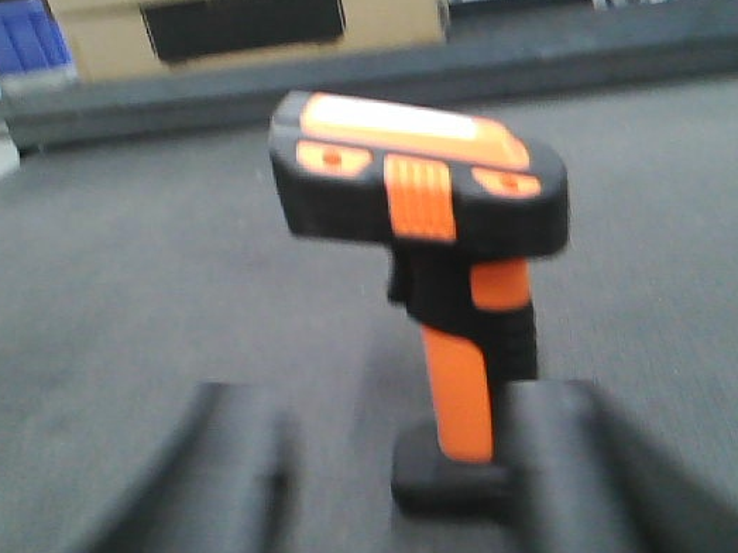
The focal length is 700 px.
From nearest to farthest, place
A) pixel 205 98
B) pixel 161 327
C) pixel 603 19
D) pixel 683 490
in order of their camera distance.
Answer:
pixel 683 490 < pixel 161 327 < pixel 603 19 < pixel 205 98

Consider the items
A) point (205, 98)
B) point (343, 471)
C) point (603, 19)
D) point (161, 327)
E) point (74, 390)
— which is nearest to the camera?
point (343, 471)

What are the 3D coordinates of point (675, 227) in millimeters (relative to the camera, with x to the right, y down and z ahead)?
(217, -35, 491)

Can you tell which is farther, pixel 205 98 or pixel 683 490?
pixel 205 98

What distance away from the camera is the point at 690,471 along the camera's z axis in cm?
30.9

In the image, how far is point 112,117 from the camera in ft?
3.042

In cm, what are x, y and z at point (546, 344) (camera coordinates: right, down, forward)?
(10.3, 4.0, 40.6)

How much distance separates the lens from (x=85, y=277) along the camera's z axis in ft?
1.946

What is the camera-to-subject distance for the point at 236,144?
2.763 ft

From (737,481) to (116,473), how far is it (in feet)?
0.988

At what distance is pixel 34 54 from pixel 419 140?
5.472 ft

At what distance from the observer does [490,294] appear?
0.261 meters

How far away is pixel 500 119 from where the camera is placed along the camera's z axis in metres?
0.756

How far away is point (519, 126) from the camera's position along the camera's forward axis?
2.374 ft

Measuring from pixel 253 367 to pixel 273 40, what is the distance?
1.818ft

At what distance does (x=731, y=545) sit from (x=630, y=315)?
36.6 cm

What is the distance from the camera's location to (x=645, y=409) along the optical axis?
0.348 metres

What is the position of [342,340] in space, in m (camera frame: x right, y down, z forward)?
(-0.017, 0.041, 0.447)

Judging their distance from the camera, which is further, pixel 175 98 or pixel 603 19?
pixel 175 98

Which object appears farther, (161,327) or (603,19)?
(603,19)

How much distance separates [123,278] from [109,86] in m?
0.424

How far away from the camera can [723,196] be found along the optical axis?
20.34 inches

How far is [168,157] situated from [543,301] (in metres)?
0.559
